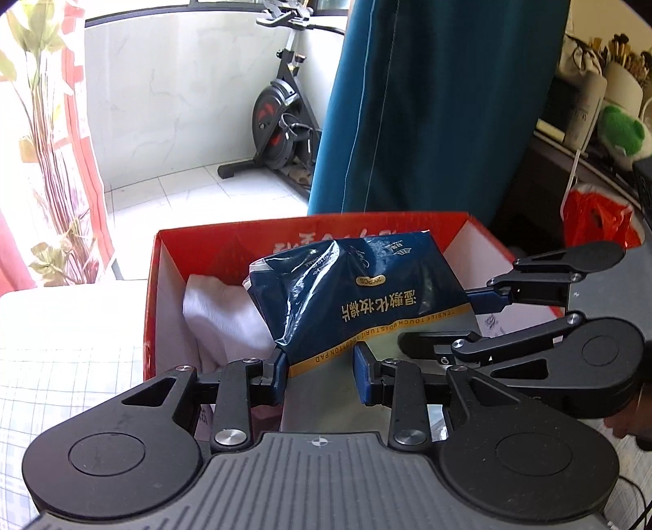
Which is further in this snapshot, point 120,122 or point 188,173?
point 188,173

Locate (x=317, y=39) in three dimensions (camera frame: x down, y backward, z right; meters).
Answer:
(-1.160, -1.164, -0.017)

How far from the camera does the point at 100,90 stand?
1054 millimetres

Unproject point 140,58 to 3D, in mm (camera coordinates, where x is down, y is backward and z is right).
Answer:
(-1139, -1073, -944)

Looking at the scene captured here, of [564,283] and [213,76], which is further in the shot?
[213,76]

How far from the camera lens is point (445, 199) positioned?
1.347ft

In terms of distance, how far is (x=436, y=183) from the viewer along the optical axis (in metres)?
0.387

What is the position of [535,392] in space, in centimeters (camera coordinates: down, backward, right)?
(4.5, -9.0, 8.3)

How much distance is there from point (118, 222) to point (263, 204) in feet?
2.443

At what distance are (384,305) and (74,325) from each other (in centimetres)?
34.0

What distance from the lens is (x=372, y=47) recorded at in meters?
0.244

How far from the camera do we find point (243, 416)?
0.067 metres

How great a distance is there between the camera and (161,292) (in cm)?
17.7

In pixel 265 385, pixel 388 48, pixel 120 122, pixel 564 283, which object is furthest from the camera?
pixel 120 122

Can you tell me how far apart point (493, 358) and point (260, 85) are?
6.292 feet

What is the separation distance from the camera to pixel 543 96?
0.273 meters

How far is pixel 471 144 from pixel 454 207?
0.346 ft

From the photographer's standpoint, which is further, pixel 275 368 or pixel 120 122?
pixel 120 122

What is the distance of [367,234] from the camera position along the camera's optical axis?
27.1 cm

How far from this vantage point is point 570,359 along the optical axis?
91mm

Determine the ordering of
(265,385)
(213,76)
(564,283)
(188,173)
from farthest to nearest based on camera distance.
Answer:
(188,173) → (213,76) → (564,283) → (265,385)

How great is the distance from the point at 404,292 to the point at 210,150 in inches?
72.99

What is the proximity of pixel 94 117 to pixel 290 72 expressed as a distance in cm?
107.8
